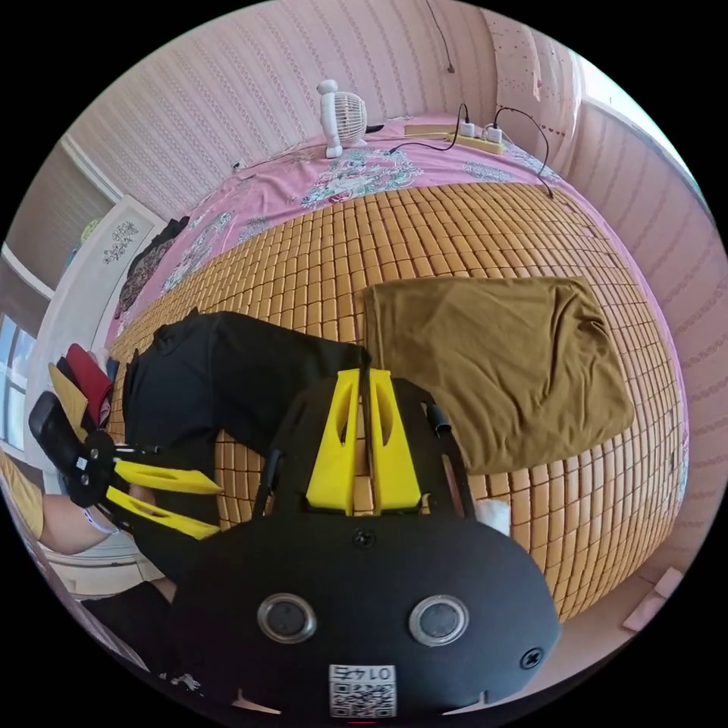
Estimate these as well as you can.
Query: Please tell me whether the surface at (472,240) or the surface at (434,347) is farther from the camera.
Result: The surface at (472,240) is farther.
Query: What distance separates the surface at (294,487) from the camera?
Result: The surface at (294,487) sits about 6.0 cm away.
Query: Depth reading at the surface at (260,458)?
Result: Approximately 24.8 cm.
Query: does the surface at (221,398) sit closer to the lens than the surface at (411,197) does
Write 1 for yes and 0 for no.
Result: 1
